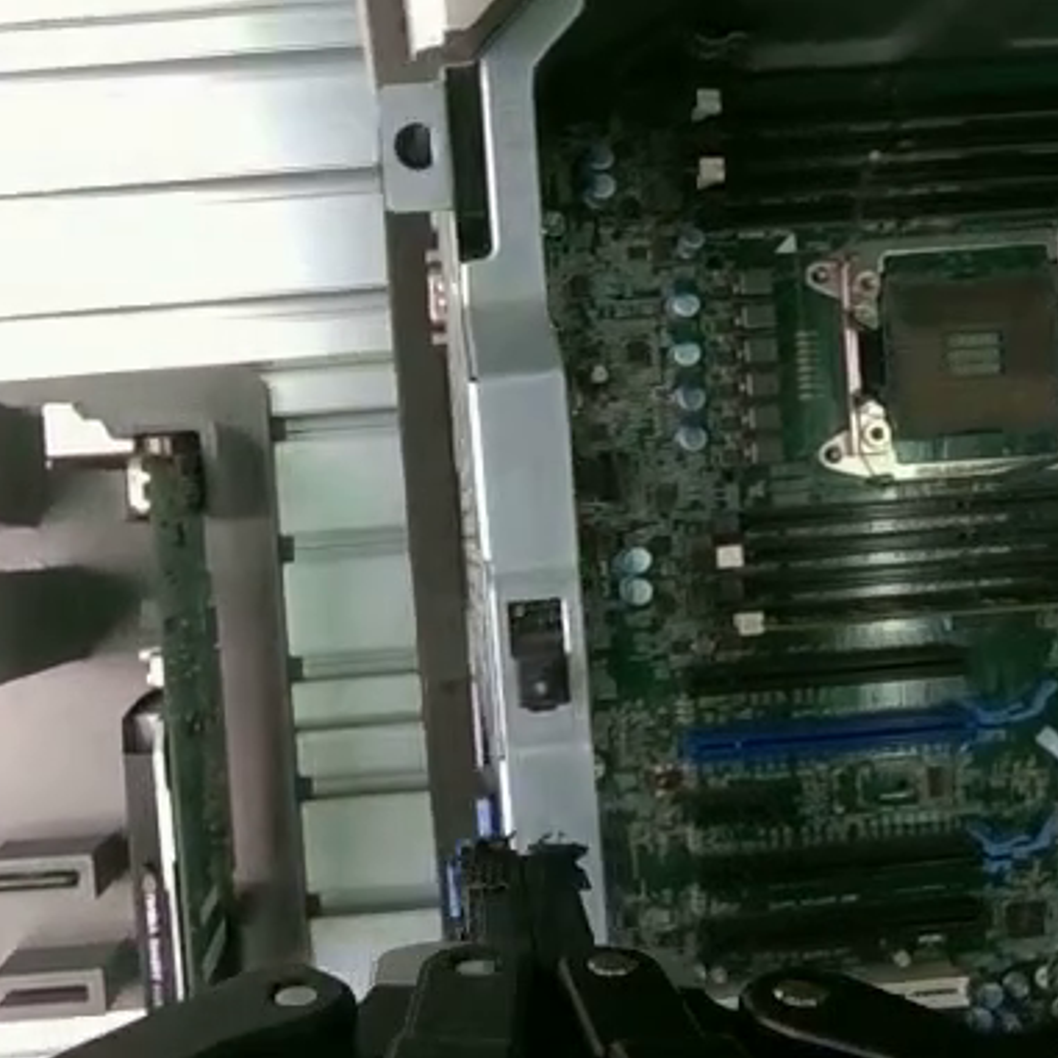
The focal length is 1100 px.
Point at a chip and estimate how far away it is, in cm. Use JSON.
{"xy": [976, 342], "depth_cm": 34.4}
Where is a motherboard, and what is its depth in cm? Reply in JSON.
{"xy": [964, 423], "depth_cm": 34.5}
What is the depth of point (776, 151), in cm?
34.0
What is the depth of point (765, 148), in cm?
34.0
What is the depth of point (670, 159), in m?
0.34
